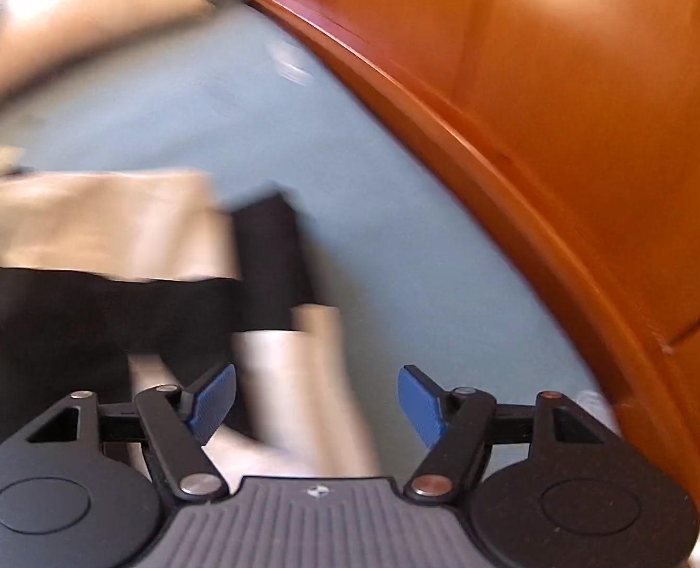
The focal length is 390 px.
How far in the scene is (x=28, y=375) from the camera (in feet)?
0.633

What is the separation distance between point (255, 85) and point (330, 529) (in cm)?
56.5

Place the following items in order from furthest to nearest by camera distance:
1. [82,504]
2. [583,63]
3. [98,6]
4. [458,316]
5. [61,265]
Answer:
1. [98,6]
2. [458,316]
3. [61,265]
4. [583,63]
5. [82,504]

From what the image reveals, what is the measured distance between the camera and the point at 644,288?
18.6cm

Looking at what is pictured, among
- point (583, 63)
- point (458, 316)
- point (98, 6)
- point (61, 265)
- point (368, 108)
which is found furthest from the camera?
point (98, 6)

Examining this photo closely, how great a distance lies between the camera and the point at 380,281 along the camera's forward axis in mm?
320

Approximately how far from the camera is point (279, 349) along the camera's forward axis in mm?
233

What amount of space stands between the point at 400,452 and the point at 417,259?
6.24 inches

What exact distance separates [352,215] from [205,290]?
17.1 cm

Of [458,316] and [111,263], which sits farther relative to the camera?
[458,316]

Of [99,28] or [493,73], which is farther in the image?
[99,28]

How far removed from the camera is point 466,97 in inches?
10.89

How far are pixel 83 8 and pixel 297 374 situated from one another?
0.859 m

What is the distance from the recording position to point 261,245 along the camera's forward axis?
0.275 meters

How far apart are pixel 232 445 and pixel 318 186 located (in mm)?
263

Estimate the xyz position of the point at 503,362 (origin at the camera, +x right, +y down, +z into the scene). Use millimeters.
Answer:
(118, 59, 282)

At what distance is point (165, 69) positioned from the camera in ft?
1.897

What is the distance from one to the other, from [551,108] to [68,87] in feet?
2.814

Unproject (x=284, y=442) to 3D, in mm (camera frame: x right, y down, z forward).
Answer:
(-35, 87, 202)

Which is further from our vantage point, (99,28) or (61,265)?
(99,28)

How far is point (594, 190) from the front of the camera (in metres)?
0.201

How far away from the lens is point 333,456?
0.217 meters

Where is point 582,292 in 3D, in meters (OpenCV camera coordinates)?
(0.154, 0.006, 0.228)
